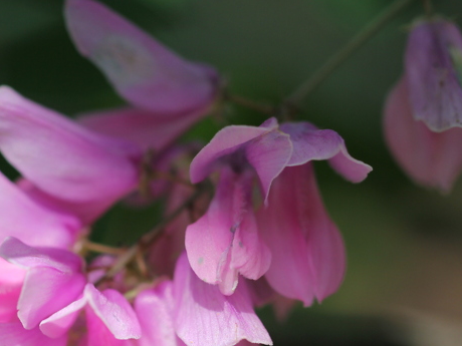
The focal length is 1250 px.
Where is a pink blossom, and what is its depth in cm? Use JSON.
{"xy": [270, 214], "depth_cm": 10.3}
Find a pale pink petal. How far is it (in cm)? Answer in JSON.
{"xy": [59, 149], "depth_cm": 10.6}
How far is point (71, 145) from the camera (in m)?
0.11
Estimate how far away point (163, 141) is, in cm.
11.7
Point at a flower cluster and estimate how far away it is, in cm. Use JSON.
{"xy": [112, 305], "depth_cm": 9.8}
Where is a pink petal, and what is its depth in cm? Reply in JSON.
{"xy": [137, 60], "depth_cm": 11.3}
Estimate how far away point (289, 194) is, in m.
0.10
